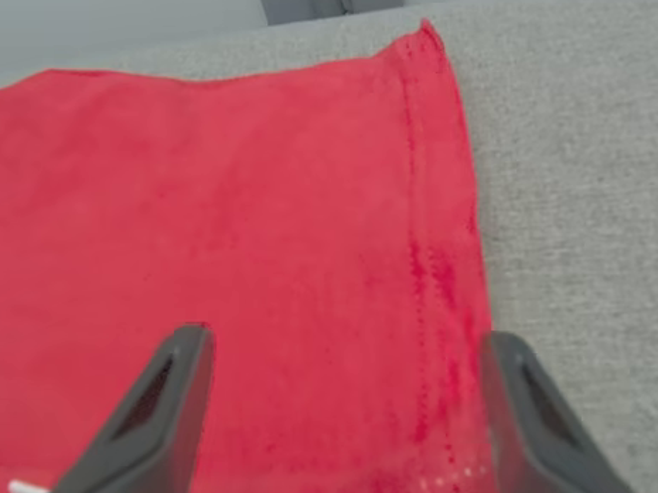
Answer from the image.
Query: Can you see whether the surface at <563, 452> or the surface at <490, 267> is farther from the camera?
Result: surface at <490, 267>
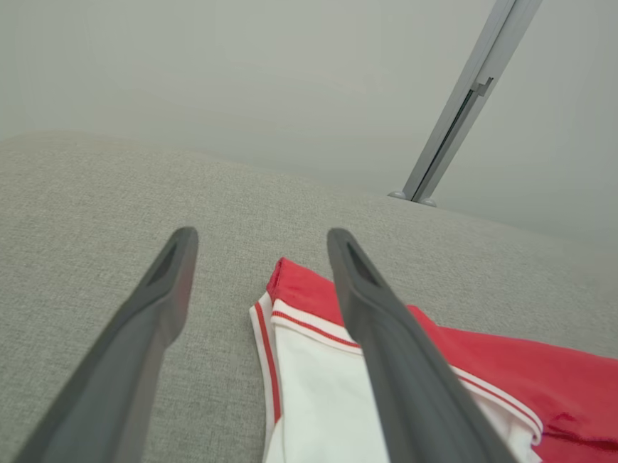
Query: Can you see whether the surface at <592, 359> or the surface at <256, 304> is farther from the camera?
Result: surface at <592, 359>
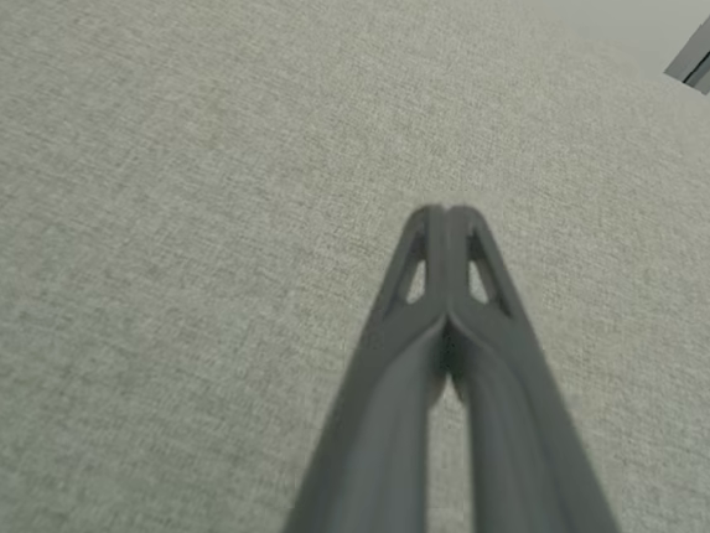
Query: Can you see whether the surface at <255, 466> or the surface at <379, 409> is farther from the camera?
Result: surface at <255, 466>
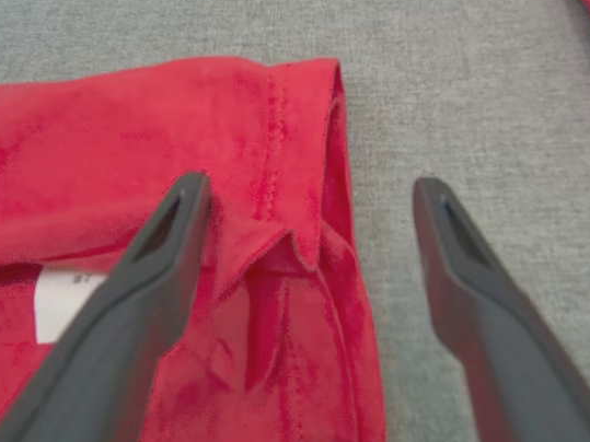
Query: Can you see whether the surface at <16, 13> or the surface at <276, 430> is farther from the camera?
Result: surface at <16, 13>
